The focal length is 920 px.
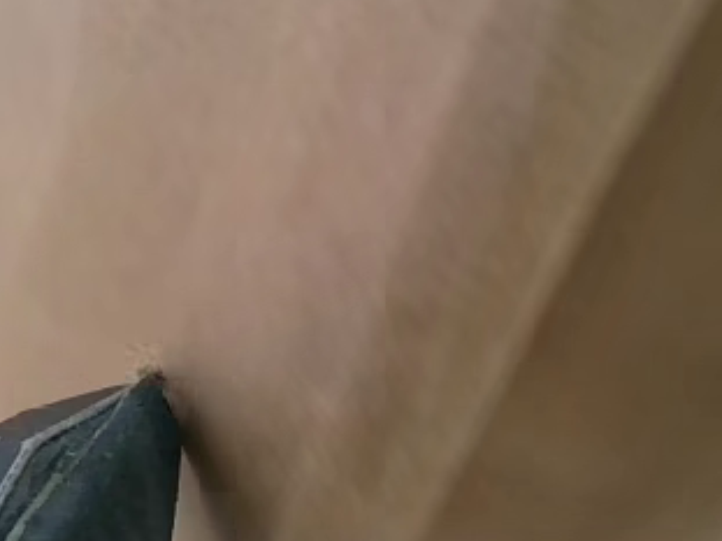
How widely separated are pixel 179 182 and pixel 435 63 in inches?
1.53

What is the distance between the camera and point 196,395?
9.2cm

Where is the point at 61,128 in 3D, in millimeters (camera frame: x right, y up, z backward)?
(-38, 18, -119)

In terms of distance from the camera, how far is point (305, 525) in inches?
3.20

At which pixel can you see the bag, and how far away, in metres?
(412, 207), 0.068 metres

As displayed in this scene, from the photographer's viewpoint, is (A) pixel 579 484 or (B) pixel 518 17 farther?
(A) pixel 579 484

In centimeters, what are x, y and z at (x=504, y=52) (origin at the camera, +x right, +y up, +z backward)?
(1.0, 1.5, -6.2)

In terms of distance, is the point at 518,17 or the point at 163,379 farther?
the point at 163,379

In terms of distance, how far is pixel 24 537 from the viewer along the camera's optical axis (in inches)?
2.52

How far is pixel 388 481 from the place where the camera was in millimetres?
77

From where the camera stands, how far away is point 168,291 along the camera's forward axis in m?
0.098

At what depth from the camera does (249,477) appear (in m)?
0.085

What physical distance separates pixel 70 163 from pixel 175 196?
0.088 feet

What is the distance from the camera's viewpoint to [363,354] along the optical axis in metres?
0.073

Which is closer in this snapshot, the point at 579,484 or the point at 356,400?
the point at 356,400

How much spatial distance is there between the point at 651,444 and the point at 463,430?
0.037 metres

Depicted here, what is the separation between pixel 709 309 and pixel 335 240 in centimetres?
4.4

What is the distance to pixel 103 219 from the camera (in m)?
0.111
